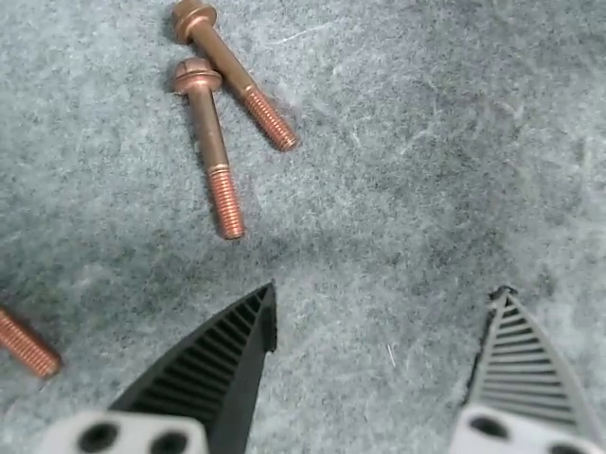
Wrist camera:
How far from the camera would you say the grey worktop at (406, 142) is, in cm? Return JSON.
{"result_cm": 19.1}
How far is pixel (115, 312) from where the picture was taken, in cm? Return JSON.
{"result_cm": 17.0}
Tell me which of pixel (561, 64) and pixel (48, 308) sits nearer to the lens. Return JSON.
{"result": "pixel (48, 308)"}
Tell me how far into the scene pixel (218, 241) sits, measured from the camera. I need it in cm. Return JSON.
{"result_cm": 17.8}
Distance, the grey worktop at (406, 142) to pixel (48, 308), in cm? Return JSON.
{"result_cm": 16.3}
Can you tell how far pixel (585, 305) is from the camera, in cm? Return JSON.
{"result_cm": 18.3}
Distance of pixel (140, 166) from the lens, in cm? Return JSON.
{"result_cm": 18.1}
